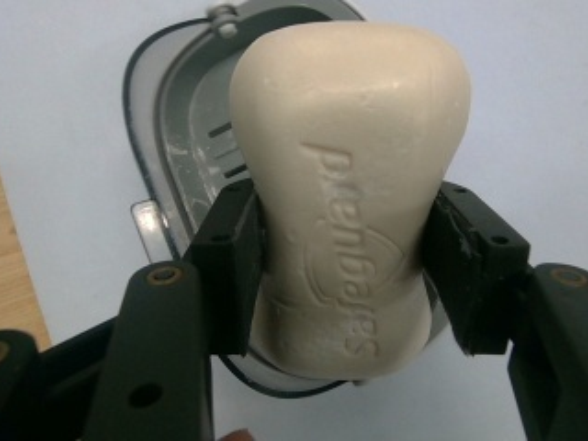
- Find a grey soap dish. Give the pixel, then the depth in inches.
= <186, 138>, 5.7 inches
